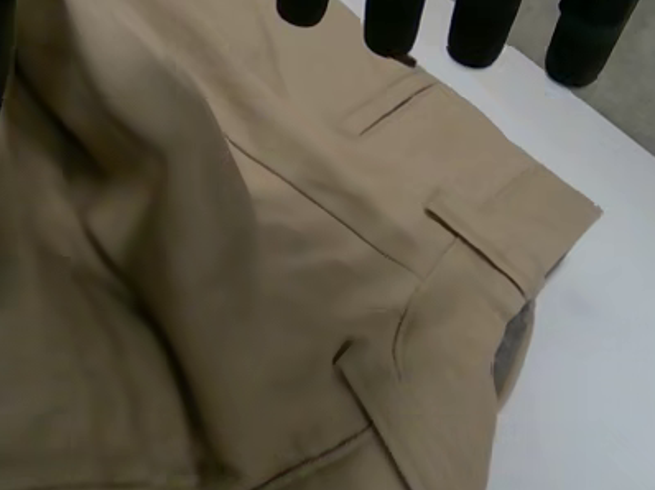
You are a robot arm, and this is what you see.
[INFO] pixel (359, 303) z-depth (millimeters): 248
[INFO] pixel (596, 476) distance from viewpoint (millimeters): 249
[INFO] farther from viewpoint pixel (608, 78) vs pixel (362, 443): pixel (608, 78)
[INFO] pixel (252, 489) camera depth (millimeters): 180
